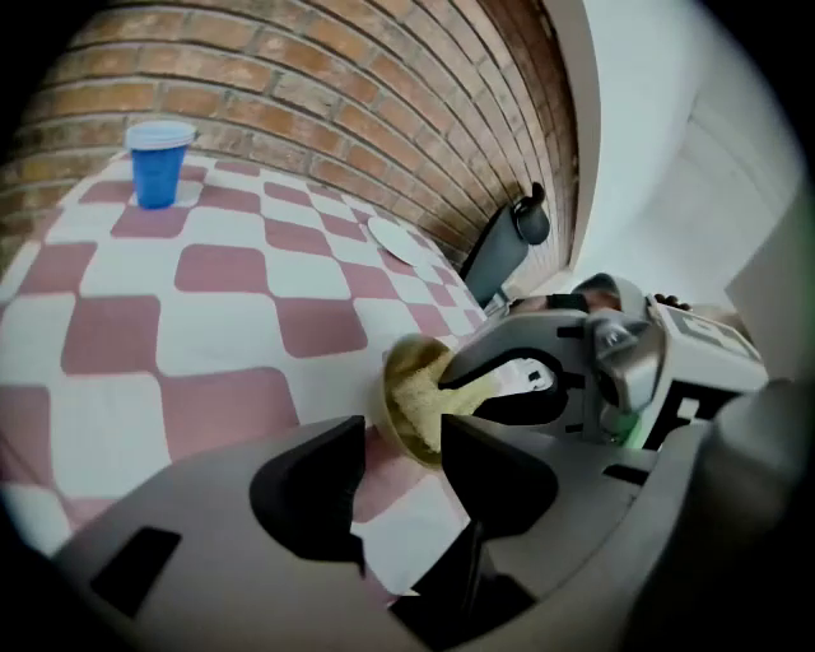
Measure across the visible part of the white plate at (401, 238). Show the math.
Physical span ≈ 16.9 cm
Edge pixels: (369, 218), (425, 264)
Apparent span = sqrt((425 - 369)^2 + (264 - 218)^2) = 72 px
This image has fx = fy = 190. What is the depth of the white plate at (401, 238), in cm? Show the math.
Depth = focal length * physical span / apparent span = 190 * 16.9 / 72 = 44.6 cm
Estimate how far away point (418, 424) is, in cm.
14.8
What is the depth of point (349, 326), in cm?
20.3
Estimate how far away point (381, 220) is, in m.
0.434
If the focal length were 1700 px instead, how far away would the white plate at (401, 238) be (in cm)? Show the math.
Depth = focal length * physical span / apparent span = 1700 * 16.9 / 72 = 399.0 cm
